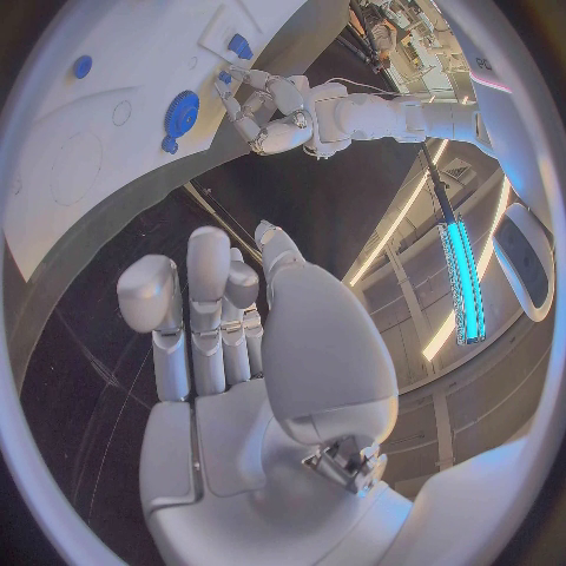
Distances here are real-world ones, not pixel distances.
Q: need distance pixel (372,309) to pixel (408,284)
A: I'd say 2.9ft.
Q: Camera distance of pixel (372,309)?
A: Close to 8.2ft.
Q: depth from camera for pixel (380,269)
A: The camera is 8.1ft from pixel (380,269).
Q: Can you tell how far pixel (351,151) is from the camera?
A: Pixel (351,151) sits about 2.7ft away.
